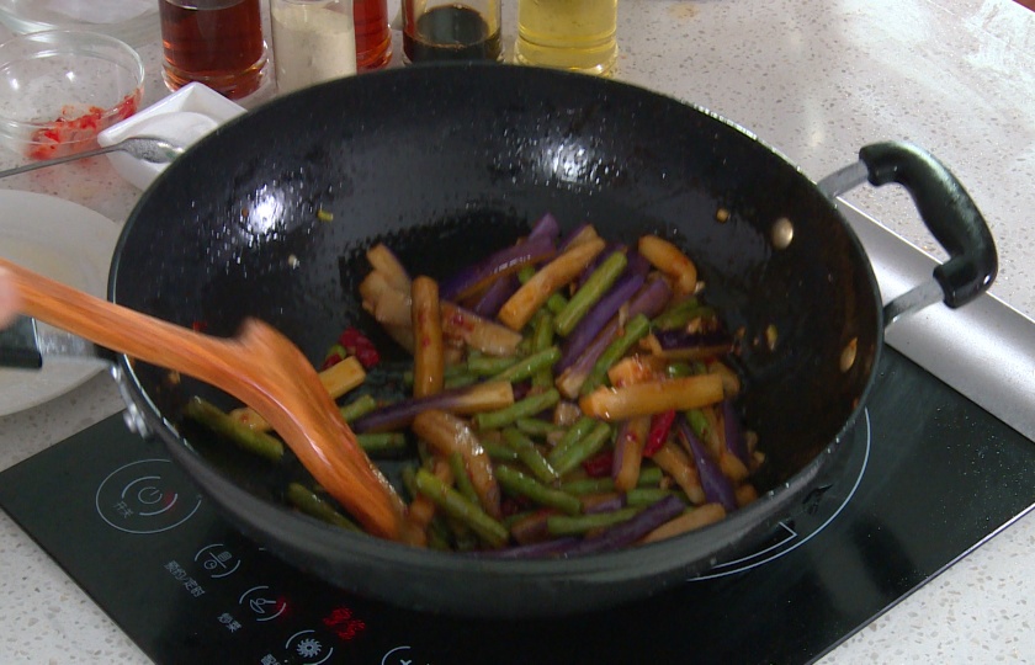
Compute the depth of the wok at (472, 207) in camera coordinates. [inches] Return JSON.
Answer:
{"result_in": 31.0}
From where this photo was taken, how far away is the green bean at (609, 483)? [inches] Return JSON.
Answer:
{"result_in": 27.3}
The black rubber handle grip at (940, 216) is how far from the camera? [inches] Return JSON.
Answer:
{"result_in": 25.8}
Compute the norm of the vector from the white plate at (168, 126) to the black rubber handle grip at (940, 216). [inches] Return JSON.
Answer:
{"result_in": 14.4}
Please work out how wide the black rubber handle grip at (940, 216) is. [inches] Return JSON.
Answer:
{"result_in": 0.8}
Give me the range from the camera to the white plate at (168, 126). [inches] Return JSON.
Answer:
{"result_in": 31.3}
